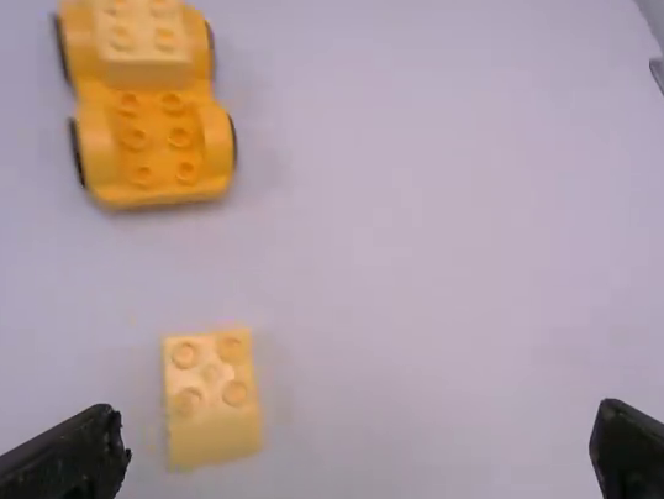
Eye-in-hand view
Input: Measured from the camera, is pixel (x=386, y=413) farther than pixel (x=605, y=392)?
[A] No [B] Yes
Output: [A]
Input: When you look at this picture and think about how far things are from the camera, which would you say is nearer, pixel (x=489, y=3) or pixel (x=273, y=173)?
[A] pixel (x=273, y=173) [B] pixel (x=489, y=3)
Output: [A]
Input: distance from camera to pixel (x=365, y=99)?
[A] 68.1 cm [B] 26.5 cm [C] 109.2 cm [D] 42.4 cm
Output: [B]
